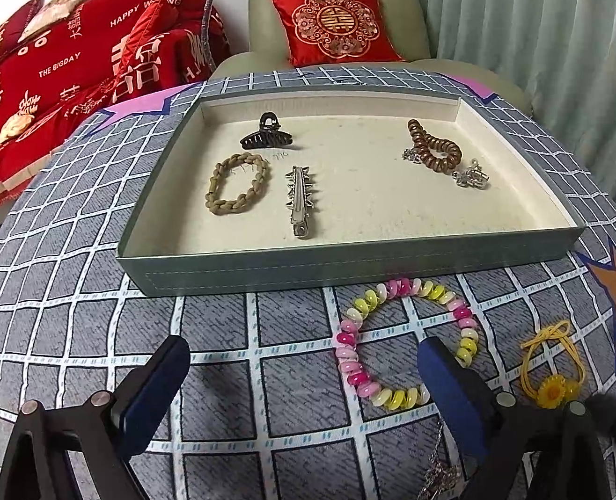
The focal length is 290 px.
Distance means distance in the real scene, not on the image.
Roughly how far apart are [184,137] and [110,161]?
0.116 metres

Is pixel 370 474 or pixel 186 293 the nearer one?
pixel 370 474

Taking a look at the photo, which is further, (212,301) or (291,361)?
(212,301)

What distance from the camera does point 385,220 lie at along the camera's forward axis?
17.5 centimetres

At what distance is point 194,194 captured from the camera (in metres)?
0.194

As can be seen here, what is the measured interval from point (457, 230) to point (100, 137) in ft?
1.387

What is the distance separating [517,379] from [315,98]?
28.6 centimetres

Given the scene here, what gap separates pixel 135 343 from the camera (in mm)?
125

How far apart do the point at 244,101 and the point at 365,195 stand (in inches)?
6.59

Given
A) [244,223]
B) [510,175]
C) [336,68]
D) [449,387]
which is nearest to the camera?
[449,387]

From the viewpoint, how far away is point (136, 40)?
2.207ft

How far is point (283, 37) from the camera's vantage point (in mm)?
847

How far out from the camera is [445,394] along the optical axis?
81mm

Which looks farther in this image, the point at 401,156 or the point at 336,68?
the point at 336,68

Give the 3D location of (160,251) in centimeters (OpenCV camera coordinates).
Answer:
(-8.7, 0.1, 15.5)

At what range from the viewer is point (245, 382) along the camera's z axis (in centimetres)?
11.6

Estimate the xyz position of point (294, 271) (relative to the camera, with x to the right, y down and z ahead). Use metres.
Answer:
(-0.006, 0.010, 0.133)

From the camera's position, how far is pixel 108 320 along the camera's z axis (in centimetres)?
13.2

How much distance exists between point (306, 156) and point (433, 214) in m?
0.106

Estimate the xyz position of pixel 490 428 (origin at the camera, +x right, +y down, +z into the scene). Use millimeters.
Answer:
(50, 47, 55)

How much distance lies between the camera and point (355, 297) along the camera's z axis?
14.3 centimetres

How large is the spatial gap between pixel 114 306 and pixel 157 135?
0.220 meters

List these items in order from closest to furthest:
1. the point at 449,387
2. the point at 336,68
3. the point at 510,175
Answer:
1. the point at 449,387
2. the point at 510,175
3. the point at 336,68
